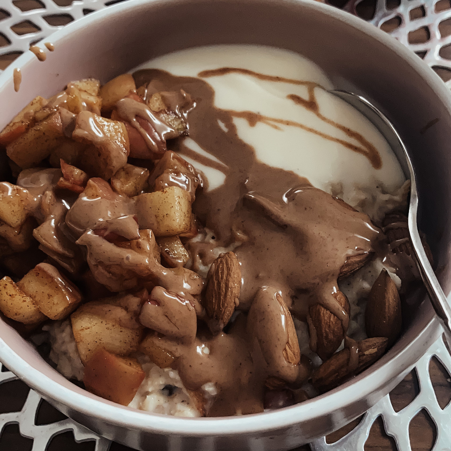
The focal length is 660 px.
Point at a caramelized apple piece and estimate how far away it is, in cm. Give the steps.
Pixel: (104, 330)
Opposite edges: (71, 321), (140, 338)
Span in pixels = √((140 - 71)² + (338 - 321)²) = 71 px
True span ≈ 2.0 cm
Depth = focal length · true span / span in pixels = 660 · 2.0 / 71 = 18.6 cm
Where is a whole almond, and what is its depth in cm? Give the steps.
Pixel: (383, 309)
Opposite edges: (383, 269), (388, 346)
Span in pixels = √((388 - 383)² + (346 - 269)²) = 77 px
True span ≈ 2.2 cm
Depth = focal length · true span / span in pixels = 660 · 2.2 / 77 = 18.9 cm
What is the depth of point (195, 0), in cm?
21.8
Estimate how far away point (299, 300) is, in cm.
19.2
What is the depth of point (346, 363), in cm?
17.8
